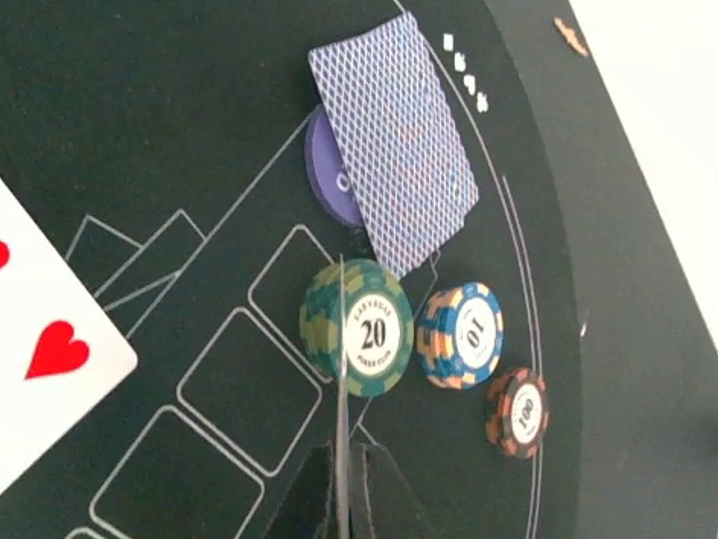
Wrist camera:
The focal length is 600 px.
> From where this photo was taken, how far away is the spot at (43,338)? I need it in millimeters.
It's 137 millimeters away.
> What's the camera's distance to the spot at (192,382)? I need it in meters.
The spot at (192,382) sits about 0.16 meters away.
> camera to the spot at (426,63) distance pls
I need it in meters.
0.25 meters.
